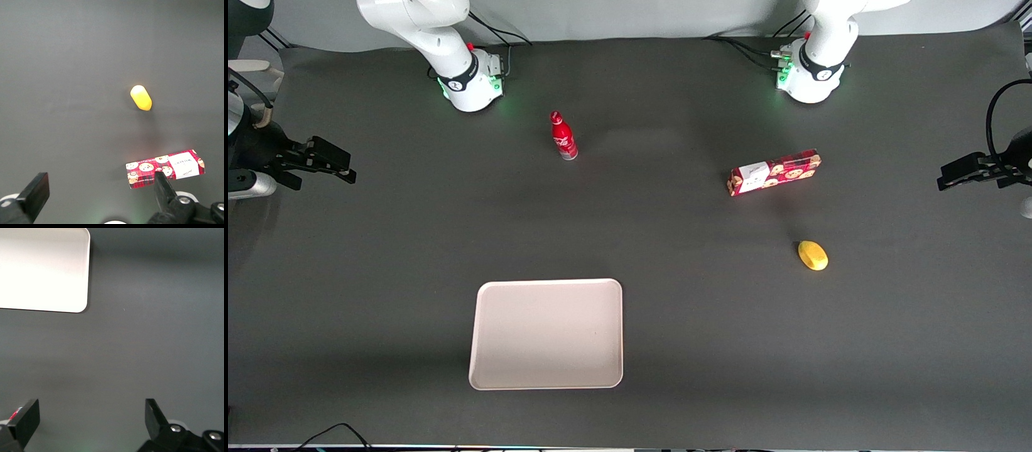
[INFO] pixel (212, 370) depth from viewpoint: 65.0 centimetres.
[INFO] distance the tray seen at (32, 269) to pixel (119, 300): 30.5 centimetres.
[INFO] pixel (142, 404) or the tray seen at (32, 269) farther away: Pixel (142, 404).
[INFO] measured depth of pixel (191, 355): 63.9 centimetres.
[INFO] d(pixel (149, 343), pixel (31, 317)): 41.3 centimetres.
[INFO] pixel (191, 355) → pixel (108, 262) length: 42.5 centimetres.
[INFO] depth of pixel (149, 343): 62.7 centimetres.
